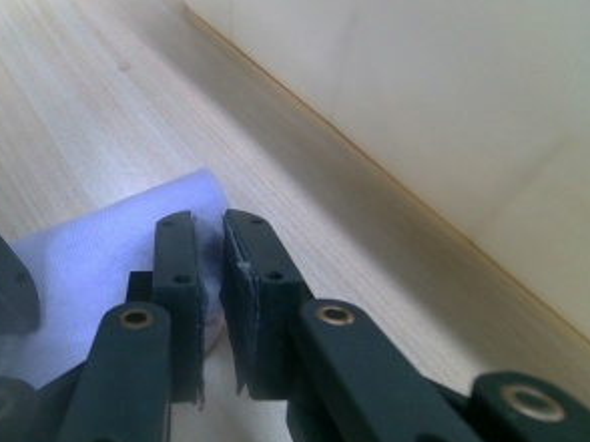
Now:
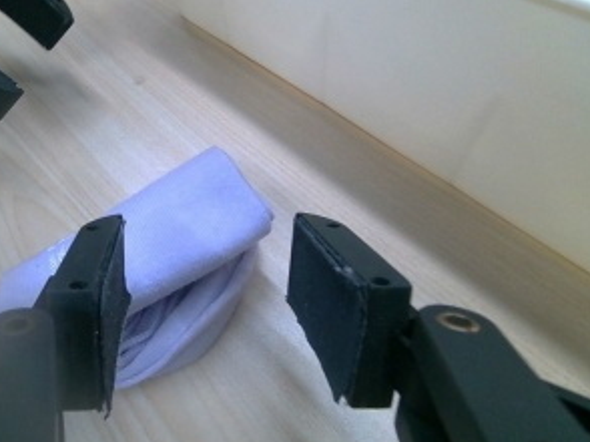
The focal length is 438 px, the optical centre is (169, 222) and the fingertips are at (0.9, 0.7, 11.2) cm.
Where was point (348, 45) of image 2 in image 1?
[372, 53]
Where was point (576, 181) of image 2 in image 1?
out of view
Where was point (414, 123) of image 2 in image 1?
[438, 159]
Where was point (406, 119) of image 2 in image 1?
[429, 153]
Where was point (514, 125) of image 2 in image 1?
[578, 177]
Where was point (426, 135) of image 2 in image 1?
[451, 176]
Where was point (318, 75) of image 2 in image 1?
[328, 87]
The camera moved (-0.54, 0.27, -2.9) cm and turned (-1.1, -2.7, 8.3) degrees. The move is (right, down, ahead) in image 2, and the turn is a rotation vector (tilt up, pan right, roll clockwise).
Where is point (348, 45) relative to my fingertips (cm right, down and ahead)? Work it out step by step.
Same point in image 1: (372, 53)
Lens distortion: small
Corrected for the turn = (372, 53) rotated by (1.1, 2.7, -8.3) degrees = (371, 9)
Disparity in y = 9 − 45 = -36 px
Pixels from centre = 9 − 222 = -213 px
Depth = (focal length × move down − pixels from centre × move ahead) / disparity = (438 × 0.27 − (-213) × (-2.9)) / (-36) = (118.26 − 617.7) / (-36) = -499.44 / (-36) = 13.9 cm
Right of the camera = (x − centre x) × depth / focal length = (348 − 169) × 13.9 / 438 = 5.7 cm
Down from the camera = (y − centre y) × depth / focal length = (45 − 222) × 13.9 / 438 = -5.6 cm
Offset = (right, down, depth) − fingertips = (5.7, -5.6, 13.9) − (0.9, 0.7, 11.2) = (4.8, -6.3, 2.7) cm
Between the fingers? no
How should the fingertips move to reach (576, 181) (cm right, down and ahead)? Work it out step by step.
Same point in image 1: out of view, so can't triangulate
Depth ≈ 11.0 cm
Right of the camera = (x − centre x) × depth / focal length = (576 − 169) × 11.0 / 438 = 10.2 cm
Down from the camera = (y − centre y) × depth / focal length = (181 − 222) × 11.0 / 438 = -1.0 cm
Offset = (right, down, depth) − fingertips = (10.2, -1.0, 11.0) − (0.9, 0.7, 11.2) = (9.3, -1.7, -0.2) cm
Between the fingers? no
